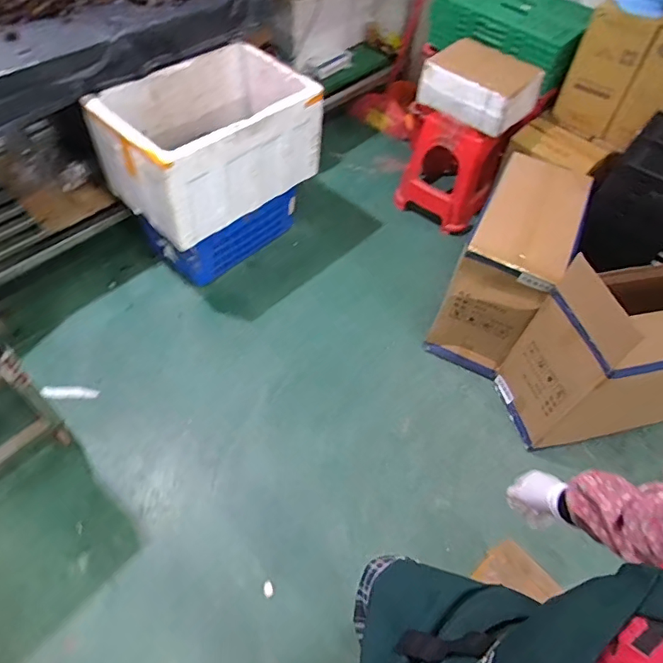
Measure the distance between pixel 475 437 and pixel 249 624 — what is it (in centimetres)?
88.2

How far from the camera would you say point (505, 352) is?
1658 mm

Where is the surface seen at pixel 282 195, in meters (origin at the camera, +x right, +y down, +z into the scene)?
(-0.187, -0.523, 1.906)

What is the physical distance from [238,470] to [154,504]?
0.26 m

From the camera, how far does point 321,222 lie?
204.1cm

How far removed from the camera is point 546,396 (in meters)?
1.48

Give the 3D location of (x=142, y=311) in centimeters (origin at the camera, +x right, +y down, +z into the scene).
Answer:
(-66.3, -7.2, 174.7)

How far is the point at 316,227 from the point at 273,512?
1123mm

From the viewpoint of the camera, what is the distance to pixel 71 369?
1.64 m

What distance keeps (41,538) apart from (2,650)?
0.27 meters

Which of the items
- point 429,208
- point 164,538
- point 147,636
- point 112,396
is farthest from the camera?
point 429,208

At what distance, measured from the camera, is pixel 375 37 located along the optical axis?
99.88 inches

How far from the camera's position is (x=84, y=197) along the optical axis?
185.2 cm

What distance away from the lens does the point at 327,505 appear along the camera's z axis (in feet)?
5.02

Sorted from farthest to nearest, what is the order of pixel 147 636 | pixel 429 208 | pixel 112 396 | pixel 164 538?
1. pixel 429 208
2. pixel 112 396
3. pixel 164 538
4. pixel 147 636

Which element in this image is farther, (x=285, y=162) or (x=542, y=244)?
(x=285, y=162)

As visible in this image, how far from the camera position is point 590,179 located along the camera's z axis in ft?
5.19

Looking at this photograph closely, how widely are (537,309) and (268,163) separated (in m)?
0.99

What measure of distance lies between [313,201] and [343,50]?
0.99m

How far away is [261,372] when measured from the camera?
168.8cm

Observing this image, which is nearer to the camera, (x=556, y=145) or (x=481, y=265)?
(x=481, y=265)

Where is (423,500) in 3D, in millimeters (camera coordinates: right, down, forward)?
(287, 525, 1547)

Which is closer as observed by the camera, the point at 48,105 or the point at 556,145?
the point at 48,105
